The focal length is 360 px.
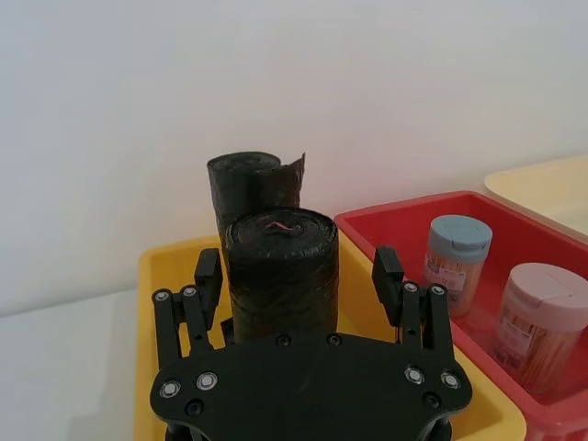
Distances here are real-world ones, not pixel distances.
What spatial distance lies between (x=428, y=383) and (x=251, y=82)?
31.9 centimetres

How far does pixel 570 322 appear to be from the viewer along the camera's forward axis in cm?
22.6

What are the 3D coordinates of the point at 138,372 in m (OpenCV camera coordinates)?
(-0.089, 0.084, 0.205)

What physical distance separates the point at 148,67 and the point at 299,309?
0.27 meters

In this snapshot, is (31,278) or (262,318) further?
(31,278)

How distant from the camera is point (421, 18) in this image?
37.8 cm

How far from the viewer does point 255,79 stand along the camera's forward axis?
1.146 ft

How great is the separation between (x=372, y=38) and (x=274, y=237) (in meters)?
0.30

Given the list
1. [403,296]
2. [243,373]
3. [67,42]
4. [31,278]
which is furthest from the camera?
[31,278]

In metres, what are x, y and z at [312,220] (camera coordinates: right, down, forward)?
(0.008, -0.002, 0.165)

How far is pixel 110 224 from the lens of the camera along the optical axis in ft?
1.20

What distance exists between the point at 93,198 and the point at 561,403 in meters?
0.39

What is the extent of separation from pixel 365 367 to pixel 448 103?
415mm

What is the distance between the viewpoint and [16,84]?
293 mm

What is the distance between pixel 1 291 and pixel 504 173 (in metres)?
0.58

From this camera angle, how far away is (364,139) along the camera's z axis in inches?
16.39

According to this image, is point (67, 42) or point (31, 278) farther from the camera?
point (31, 278)

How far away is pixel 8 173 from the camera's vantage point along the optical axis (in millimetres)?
319

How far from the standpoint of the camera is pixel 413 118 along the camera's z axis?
16.79 inches

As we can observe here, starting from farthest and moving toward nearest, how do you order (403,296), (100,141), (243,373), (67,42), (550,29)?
(550,29), (100,141), (67,42), (403,296), (243,373)

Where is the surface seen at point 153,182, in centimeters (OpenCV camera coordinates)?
(-14.1, -4.2, 36.2)

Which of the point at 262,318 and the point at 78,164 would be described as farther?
the point at 78,164

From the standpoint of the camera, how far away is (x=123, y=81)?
315mm
